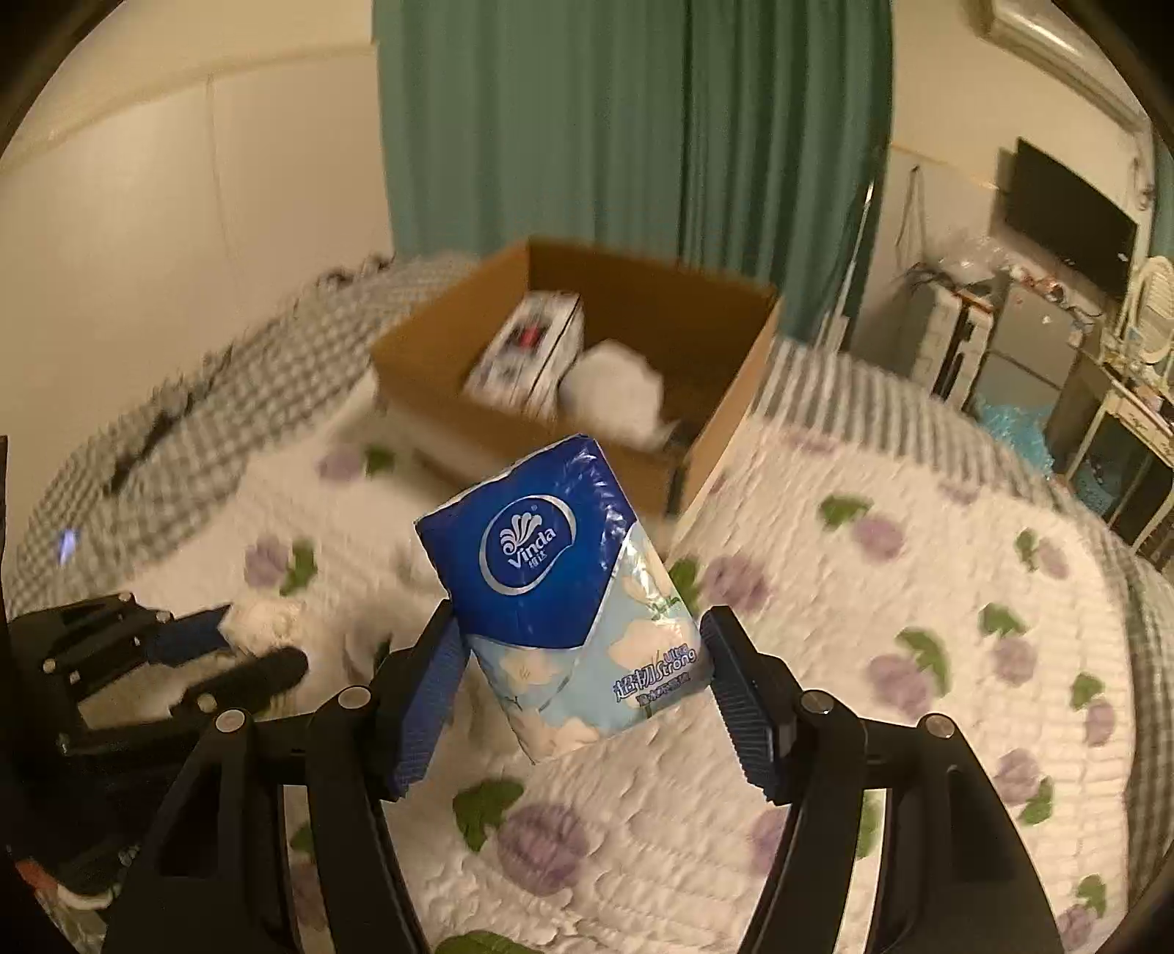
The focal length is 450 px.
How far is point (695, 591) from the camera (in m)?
0.255
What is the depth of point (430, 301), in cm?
28.5
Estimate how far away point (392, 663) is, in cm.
8.4
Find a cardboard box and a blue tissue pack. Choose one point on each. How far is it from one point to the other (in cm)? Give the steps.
Cardboard box: pixel (703, 329), depth ≈ 32.4 cm
Blue tissue pack: pixel (577, 624), depth ≈ 10.0 cm
Gap in the image plane ≈ 18.0 cm
Depth gap = 32.4 - 10.0 = 22.4 cm
Straight-line distance = √(gap in the image plane² + depth gap²) = √(18.0² + 22.4²) = 28.7 cm
